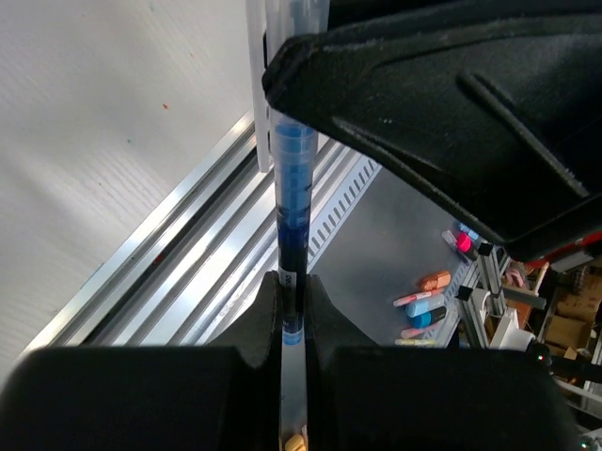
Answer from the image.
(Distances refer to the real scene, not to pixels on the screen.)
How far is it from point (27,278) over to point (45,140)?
Just about 8.5 cm.
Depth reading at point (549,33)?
Roughly 6.4 cm from the viewpoint.
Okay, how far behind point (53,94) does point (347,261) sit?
Approximately 23.5 cm.
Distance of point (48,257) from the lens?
Its depth is about 22.8 cm.
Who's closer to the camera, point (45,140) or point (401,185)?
The closer one is point (45,140).
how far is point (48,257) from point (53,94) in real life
Approximately 9.9 cm.
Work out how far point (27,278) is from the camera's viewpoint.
Around 22.2 cm.
